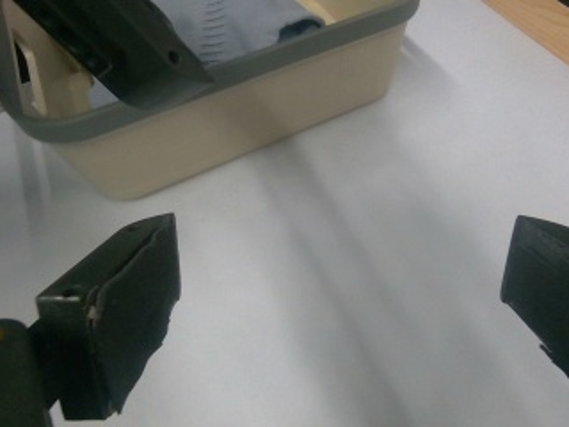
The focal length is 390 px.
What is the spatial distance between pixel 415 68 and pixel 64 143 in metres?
0.278

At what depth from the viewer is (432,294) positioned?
0.753 ft

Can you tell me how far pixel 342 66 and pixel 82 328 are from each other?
0.240 m

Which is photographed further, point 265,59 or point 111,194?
point 111,194

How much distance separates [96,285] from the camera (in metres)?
0.063

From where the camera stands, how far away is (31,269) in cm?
25.7

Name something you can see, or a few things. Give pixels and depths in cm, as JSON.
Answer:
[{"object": "bin", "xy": [219, 125], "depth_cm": 25.2}, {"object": "folded blue cloth", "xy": [232, 27], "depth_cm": 27.0}]

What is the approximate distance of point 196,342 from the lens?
0.225 metres

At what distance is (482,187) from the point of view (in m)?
0.266

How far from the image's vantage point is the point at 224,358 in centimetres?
21.9

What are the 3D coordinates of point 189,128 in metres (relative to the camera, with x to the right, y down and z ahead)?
(-0.058, -0.052, 0.241)

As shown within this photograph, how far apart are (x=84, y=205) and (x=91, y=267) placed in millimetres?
239

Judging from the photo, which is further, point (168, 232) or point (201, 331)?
point (201, 331)

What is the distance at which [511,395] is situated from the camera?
19.8 centimetres

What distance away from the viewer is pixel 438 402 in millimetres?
199

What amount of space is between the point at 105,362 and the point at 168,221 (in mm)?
32

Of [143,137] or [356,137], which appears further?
[356,137]

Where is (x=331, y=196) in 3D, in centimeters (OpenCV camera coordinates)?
(3.3, -1.2, 27.1)
